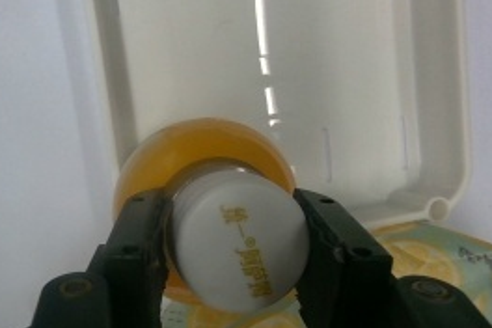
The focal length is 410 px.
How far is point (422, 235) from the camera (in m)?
0.222
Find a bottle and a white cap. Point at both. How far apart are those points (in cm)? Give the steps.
Bottle: pixel (235, 248), depth ≈ 8.9 cm
White cap: pixel (239, 220), depth ≈ 8.9 cm
Offset in the image plane ≈ 0.6 cm
Depth offset = 8.9 − 8.9 = 0.0 cm
Straight-line distance = √(offset in the image plane² + depth offset²) = √(0.6² + 0.0²) = 0.6 cm
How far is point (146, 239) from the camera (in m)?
0.081
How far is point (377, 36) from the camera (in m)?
0.253
